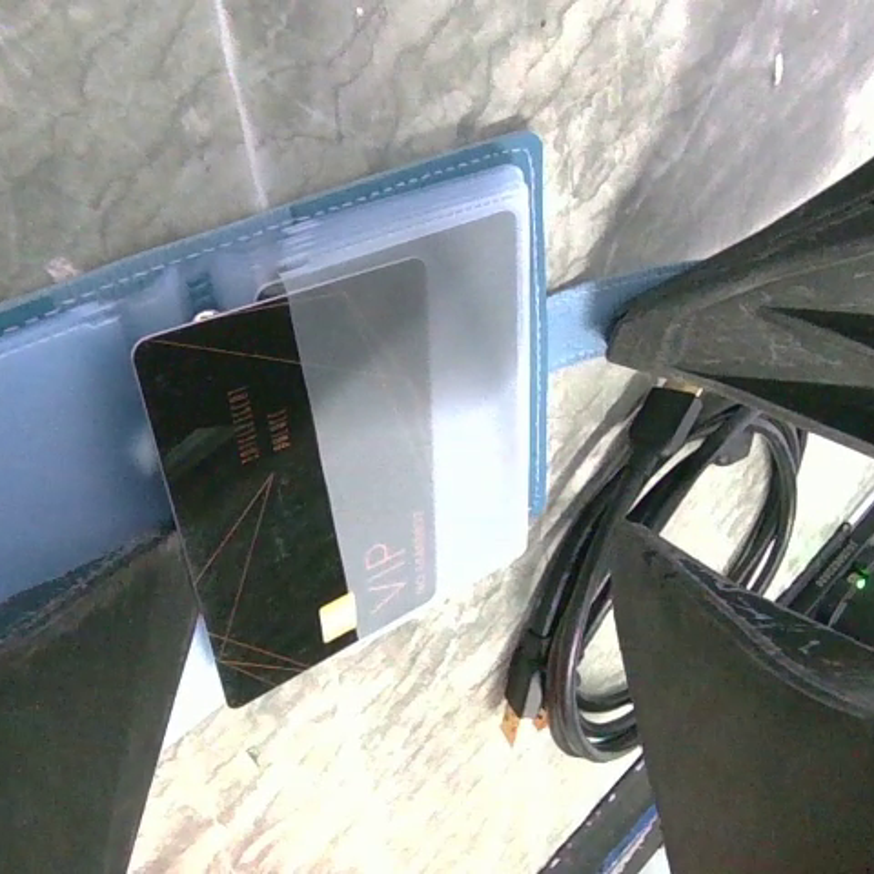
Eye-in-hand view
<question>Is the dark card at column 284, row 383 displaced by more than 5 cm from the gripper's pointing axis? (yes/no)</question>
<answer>No</answer>
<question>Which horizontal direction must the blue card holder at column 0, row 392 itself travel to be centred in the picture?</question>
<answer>Right</answer>
